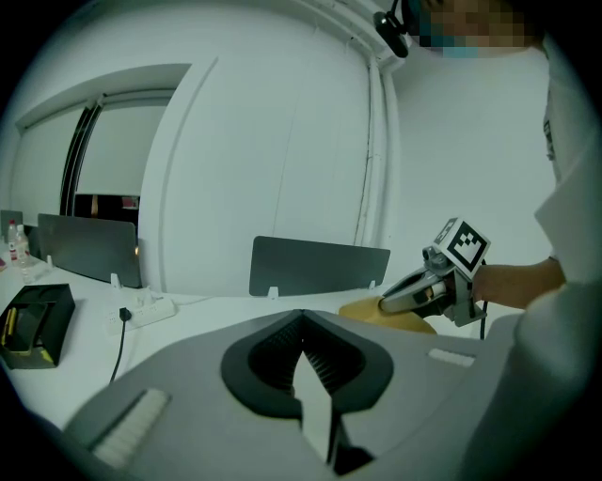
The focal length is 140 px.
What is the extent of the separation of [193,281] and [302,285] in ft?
1.548

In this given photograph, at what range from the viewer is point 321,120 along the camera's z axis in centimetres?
63.4

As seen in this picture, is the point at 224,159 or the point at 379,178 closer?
the point at 224,159

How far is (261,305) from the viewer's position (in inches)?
19.28

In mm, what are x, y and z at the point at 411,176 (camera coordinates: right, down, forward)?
(823, -474, 852)

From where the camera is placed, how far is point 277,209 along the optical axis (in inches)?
24.34

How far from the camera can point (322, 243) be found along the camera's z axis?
1.932 feet

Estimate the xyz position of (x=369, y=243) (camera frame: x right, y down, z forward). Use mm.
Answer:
(385, 25, 759)

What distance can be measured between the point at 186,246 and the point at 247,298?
12.77 inches

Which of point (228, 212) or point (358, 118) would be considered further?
point (358, 118)

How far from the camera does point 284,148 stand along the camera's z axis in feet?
1.921

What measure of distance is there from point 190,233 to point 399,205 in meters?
1.225

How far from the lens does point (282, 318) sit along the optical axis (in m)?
0.094

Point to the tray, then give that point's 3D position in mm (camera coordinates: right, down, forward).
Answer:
(368, 307), at (113, 115, 213)

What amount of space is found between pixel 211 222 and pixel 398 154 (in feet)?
4.052

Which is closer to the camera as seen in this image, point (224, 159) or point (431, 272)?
point (431, 272)

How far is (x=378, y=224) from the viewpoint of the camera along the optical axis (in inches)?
35.54

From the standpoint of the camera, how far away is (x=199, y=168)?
17.97 inches
